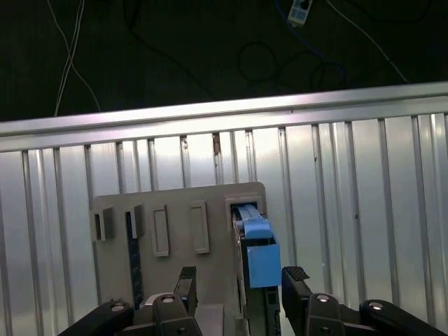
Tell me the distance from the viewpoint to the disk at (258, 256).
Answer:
approximately 17.6 cm
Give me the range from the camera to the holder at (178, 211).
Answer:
approximately 32.8 cm
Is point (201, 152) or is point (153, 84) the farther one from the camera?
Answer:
point (153, 84)
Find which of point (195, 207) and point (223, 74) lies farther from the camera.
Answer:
point (223, 74)
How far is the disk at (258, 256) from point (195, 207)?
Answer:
approximately 15.1 cm
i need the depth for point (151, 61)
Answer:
approximately 117.7 cm
